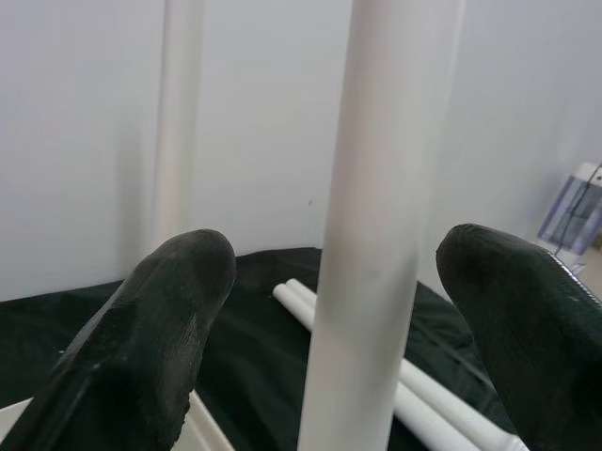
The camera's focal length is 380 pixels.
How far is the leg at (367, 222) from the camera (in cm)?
10.1
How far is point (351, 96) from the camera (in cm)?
9.6
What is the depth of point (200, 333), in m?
0.078
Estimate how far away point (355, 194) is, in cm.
9.5
